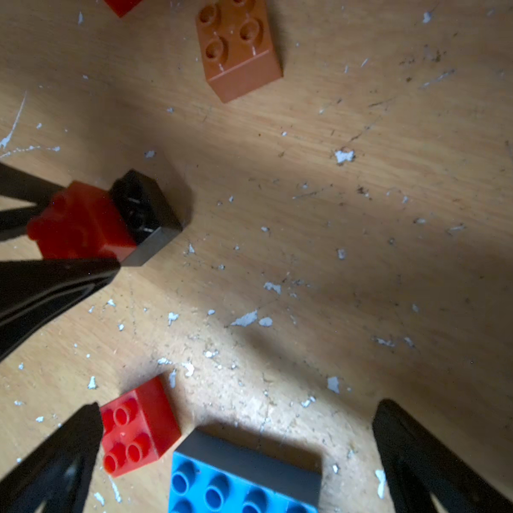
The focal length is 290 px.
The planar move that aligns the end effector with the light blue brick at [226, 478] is 0.2 cm to the left and 4.3 cm down.
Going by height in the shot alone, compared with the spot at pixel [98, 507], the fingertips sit higher.
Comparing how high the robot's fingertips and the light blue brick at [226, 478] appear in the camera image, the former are higher.
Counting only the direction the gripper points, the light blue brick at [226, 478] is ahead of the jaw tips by 0.5 cm.
